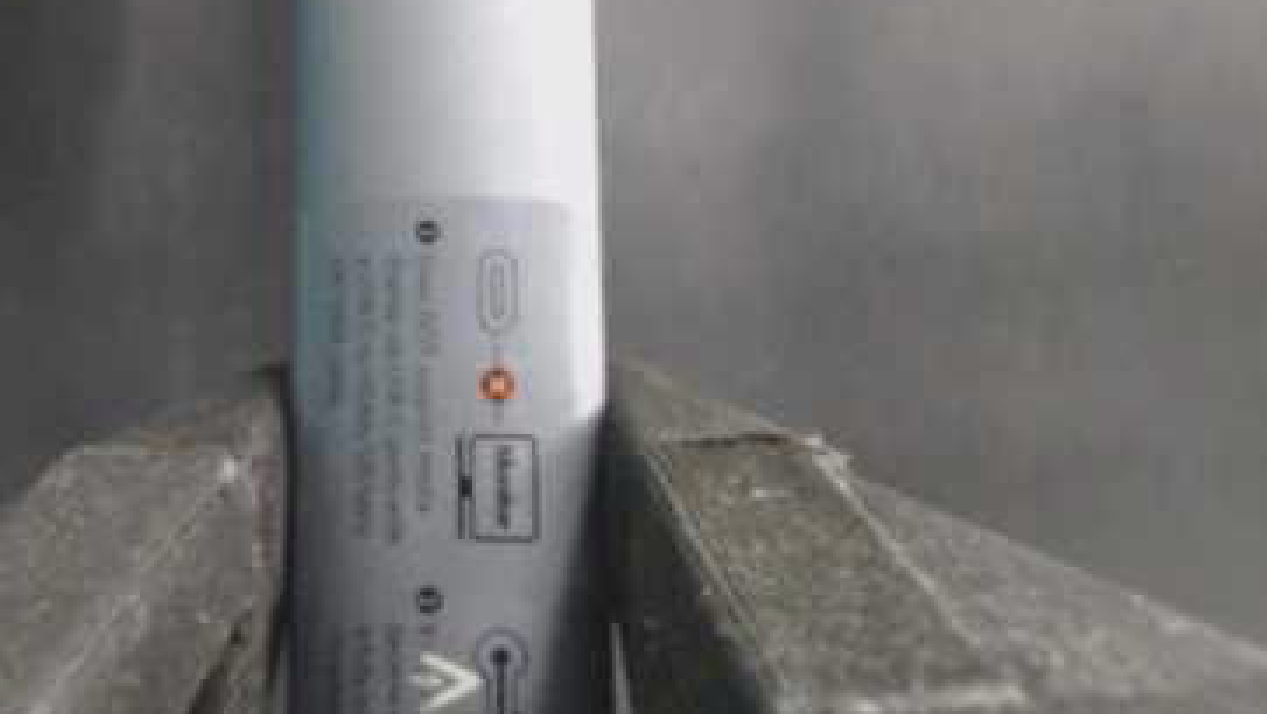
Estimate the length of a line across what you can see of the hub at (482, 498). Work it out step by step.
Actual span ≈ 1.9 cm
Endpoints: (292, 498), (589, 498)
Apparent span = 589 - 292 = 297 px
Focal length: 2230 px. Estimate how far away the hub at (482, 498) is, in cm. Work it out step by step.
Depth = focal length · actual span / apparent span = 2230 · 1.9 / 297 = 14.3 cm
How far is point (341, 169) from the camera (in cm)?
14.7
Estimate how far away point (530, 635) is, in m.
0.14
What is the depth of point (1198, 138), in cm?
28.0
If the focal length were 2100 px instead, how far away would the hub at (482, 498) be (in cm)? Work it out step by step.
Depth = focal length · actual span / apparent span = 2100 · 1.9 / 297 = 13.4 cm
